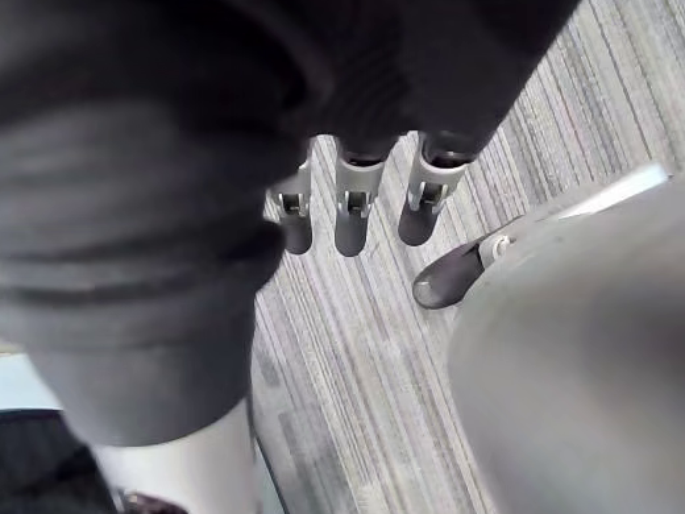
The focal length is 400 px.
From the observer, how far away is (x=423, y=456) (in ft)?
1.910

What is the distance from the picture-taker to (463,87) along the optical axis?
0.283 ft

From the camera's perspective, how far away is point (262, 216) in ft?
0.229

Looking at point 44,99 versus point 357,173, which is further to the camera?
point 357,173

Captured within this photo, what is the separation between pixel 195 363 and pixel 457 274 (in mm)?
515

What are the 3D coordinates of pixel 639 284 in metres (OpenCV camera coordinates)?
(0.096, 0.009, 0.130)

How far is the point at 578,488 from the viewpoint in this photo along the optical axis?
0.418 ft

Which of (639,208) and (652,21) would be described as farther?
(652,21)

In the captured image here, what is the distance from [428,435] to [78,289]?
61.5 cm

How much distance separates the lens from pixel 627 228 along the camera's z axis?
0.151 m

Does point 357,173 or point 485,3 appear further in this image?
point 357,173

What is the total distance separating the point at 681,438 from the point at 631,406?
1.4 cm

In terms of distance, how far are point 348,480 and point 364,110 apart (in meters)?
0.663

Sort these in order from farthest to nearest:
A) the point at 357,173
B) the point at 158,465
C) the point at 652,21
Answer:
the point at 652,21 → the point at 357,173 → the point at 158,465

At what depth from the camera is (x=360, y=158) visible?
0.437 ft

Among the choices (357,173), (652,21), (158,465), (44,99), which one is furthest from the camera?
(652,21)

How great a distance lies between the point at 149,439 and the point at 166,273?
0.097 ft

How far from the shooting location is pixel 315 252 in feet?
2.139

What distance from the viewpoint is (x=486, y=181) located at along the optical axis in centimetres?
58.5

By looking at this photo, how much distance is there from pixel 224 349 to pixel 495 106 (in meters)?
0.080

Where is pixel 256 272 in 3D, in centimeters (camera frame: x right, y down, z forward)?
(-1.5, 0.3, 6.8)

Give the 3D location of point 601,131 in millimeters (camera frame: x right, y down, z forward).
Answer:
(343, -165, 551)

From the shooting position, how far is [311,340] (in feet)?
2.126
